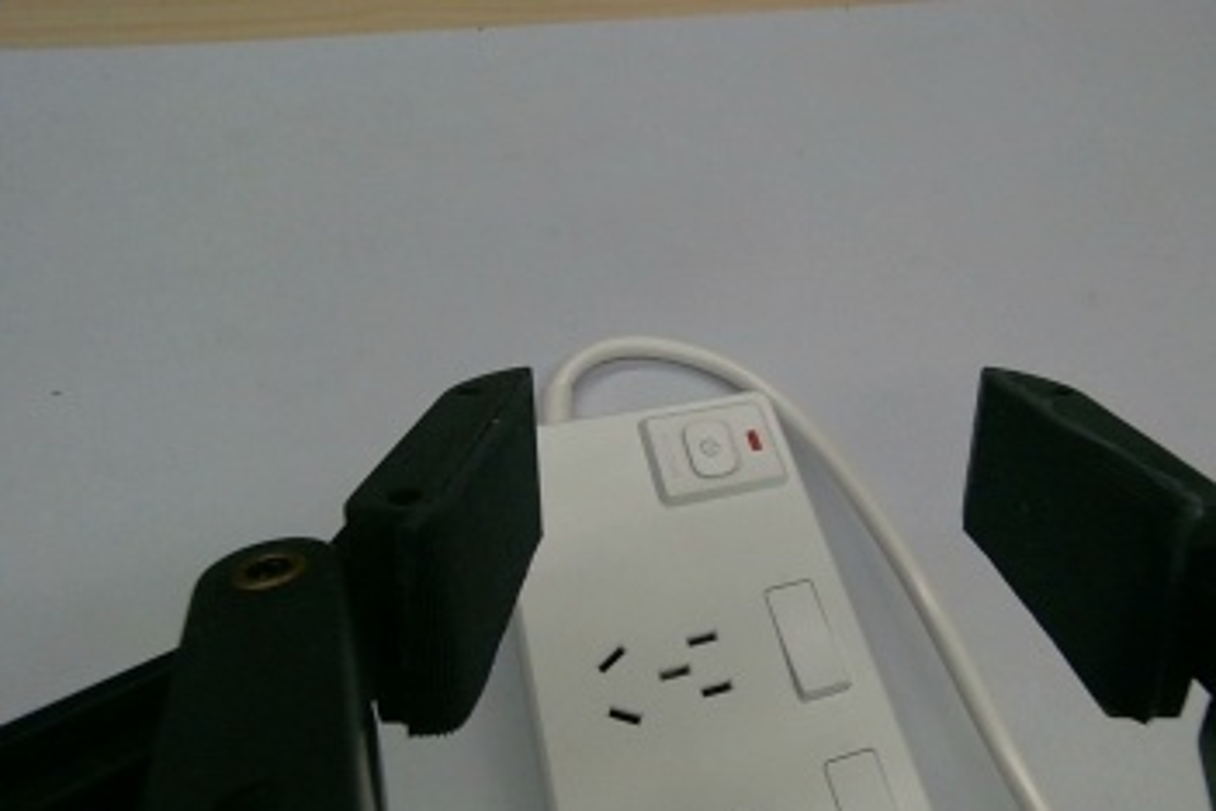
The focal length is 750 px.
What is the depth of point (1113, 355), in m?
0.298
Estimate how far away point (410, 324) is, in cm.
25.4
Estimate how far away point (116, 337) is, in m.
0.234
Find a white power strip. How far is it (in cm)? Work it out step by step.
Pixel: (718, 729)
Endpoints: (527, 661), (849, 610)
Span in pixels = sqrt((849 - 527)^2 + (661 - 610)^2) = 326 px
Physical span: about 8.3 cm
Depth = focal length * physical span / span in pixels = 750 * 8.3 / 326 = 19.1 cm
